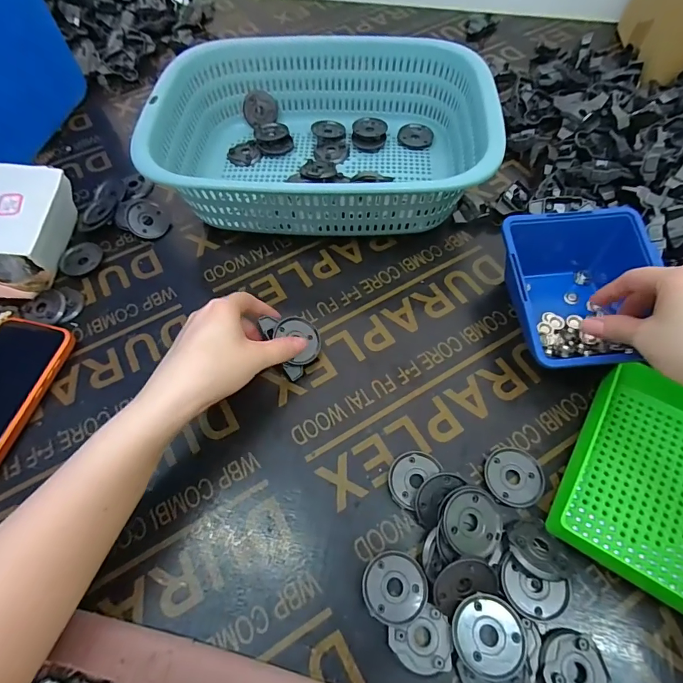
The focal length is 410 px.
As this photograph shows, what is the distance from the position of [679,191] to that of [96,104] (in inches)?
28.96

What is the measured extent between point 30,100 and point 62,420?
0.424 meters

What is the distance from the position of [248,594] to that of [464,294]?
0.314 metres

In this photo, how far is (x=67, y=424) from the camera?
1.146ft

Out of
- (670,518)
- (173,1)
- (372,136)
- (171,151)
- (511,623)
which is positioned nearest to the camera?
(511,623)

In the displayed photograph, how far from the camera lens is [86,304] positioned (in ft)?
1.351

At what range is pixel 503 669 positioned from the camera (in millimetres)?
244

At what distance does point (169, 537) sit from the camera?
0.993ft

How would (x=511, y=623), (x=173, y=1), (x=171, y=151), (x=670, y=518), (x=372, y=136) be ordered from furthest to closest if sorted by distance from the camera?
(x=173, y=1) > (x=372, y=136) > (x=171, y=151) > (x=670, y=518) > (x=511, y=623)

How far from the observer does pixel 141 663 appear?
0.259 meters

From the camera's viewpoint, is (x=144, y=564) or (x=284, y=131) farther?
(x=284, y=131)

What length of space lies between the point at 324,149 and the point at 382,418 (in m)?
0.339

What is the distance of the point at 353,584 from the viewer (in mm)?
284

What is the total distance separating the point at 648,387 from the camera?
1.107 ft

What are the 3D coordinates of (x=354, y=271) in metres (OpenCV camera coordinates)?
(0.014, -0.072, 0.422)

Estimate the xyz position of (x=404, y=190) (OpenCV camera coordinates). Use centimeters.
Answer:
(5.5, -13.3, 36.1)

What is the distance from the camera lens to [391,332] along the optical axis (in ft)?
1.264

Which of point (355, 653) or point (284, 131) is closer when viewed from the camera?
point (355, 653)

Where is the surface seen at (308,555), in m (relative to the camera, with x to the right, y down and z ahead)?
(-0.024, 0.153, 0.293)

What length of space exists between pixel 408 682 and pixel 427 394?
195 mm

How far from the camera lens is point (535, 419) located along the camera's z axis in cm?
33.9

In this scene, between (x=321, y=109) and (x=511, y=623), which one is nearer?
(x=511, y=623)

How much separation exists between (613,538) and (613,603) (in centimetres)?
4.1
